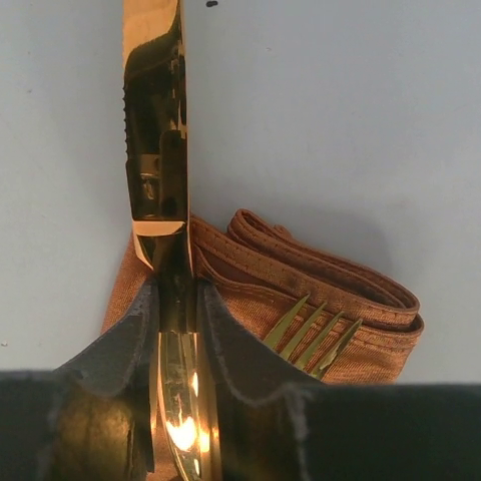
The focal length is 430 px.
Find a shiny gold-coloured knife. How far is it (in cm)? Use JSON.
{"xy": [152, 30], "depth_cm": 11.1}
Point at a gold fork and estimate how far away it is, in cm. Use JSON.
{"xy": [276, 336], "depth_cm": 14.0}
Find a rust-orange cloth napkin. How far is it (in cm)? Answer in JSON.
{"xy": [264, 270], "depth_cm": 13.5}
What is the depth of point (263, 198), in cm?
14.2
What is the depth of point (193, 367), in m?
0.14
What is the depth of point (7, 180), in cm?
15.2
